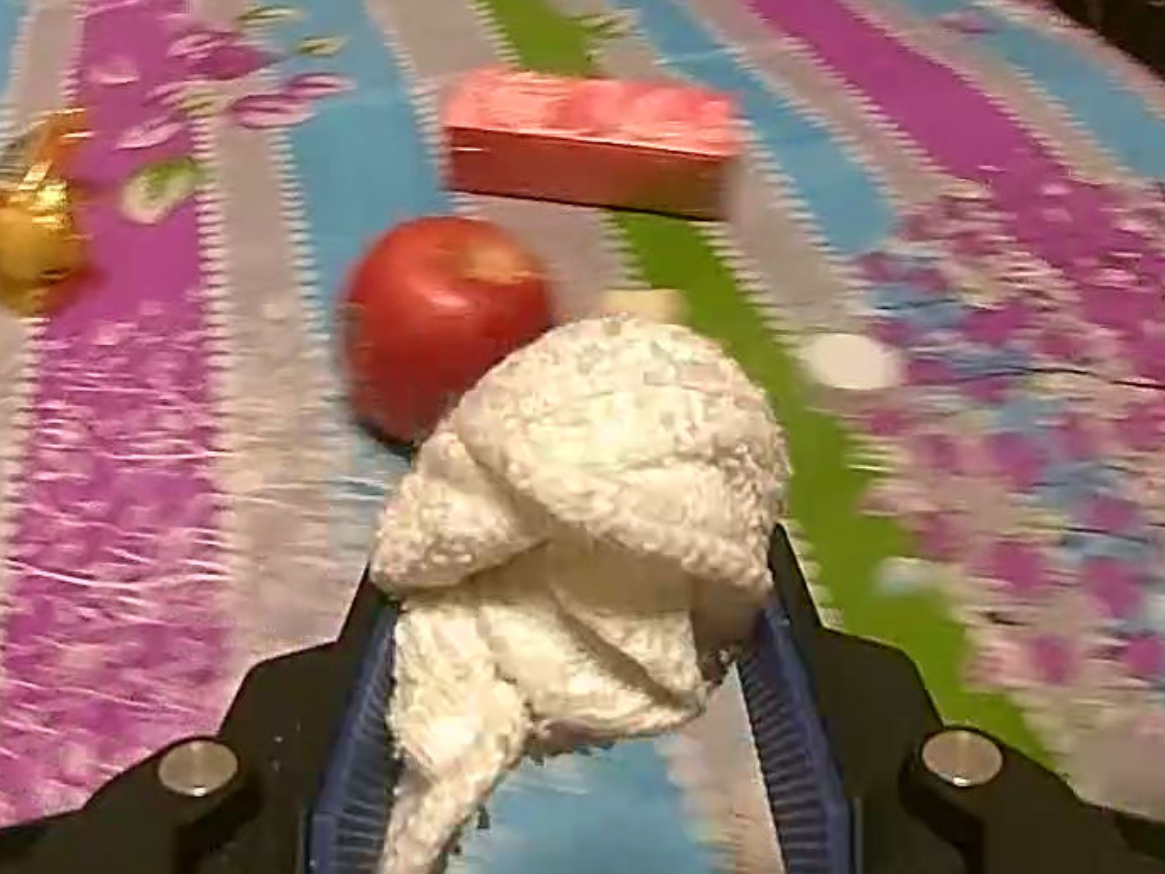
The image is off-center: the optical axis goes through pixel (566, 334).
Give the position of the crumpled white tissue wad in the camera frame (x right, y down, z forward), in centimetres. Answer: (0.1, 1.8, 9.6)
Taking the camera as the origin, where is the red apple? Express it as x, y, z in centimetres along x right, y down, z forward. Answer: (-4.8, 0.0, 34.1)
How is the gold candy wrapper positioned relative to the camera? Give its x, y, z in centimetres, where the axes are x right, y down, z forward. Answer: (-23.6, -3.8, 39.7)
